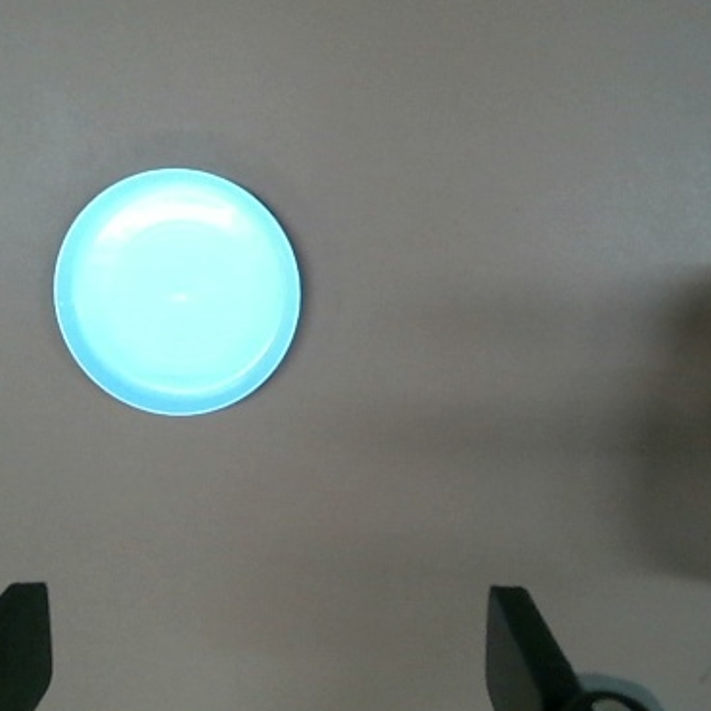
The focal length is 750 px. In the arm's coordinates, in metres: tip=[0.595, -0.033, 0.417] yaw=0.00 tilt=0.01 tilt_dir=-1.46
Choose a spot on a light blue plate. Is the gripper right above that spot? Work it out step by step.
Light blue plate: pixel (179, 276)
Spot straight below the gripper: (301, 372)
Gap right in the image ≈ -0.091 m
Gap up in the image ≈ 0.076 m
Image right, in the arm's axes = (cos(yaw), sin(yaw)) = (cos(0.00), sin(0.00)) = (1.000, 0.000)
Image up, in the arm's axes = (-sin(yaw), cos(yaw)) = (0.000, 1.000)
Move = gap right · image right + gap up · image up = -0.091 · (1.000, 0.000) + 0.076 · (0.000, 1.000) = (-0.091, 0.076) m
New position = tip + move = (0.595, -0.033) + (-0.091, 0.076) = (0.504, 0.043) m
Length of the move = √((-0.091)² + 0.076²) = 0.119 m
Lined up (within 0.02 m)? 0.119 ≥ 0.02, so no
